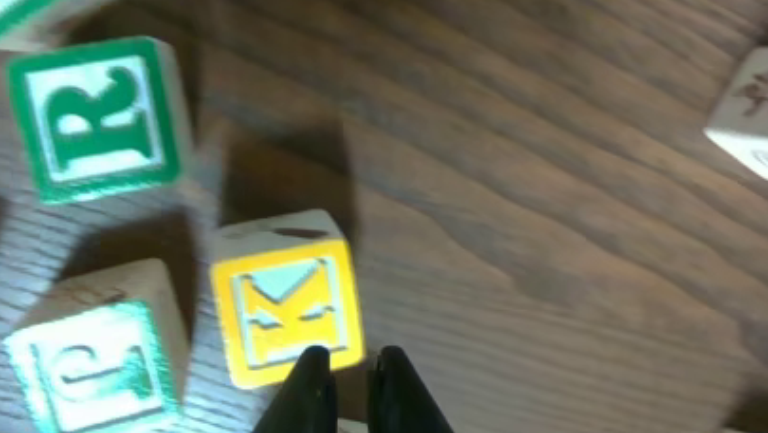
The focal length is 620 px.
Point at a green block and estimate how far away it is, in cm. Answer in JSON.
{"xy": [97, 92], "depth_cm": 12.1}
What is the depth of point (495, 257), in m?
0.17
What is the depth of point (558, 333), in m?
0.18
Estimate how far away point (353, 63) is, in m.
0.16
